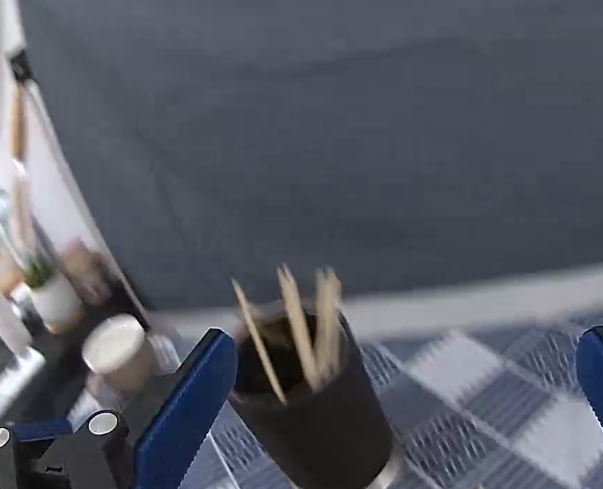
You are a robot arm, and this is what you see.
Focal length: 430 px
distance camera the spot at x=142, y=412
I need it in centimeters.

Approximately 8.2 cm

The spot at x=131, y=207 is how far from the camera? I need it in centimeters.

Approximately 60.5 cm

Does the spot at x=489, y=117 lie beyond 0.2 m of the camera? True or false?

True

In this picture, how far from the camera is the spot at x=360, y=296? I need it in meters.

Approximately 0.567 m

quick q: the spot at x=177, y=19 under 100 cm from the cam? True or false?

True

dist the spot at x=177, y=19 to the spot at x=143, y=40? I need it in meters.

Approximately 0.057 m

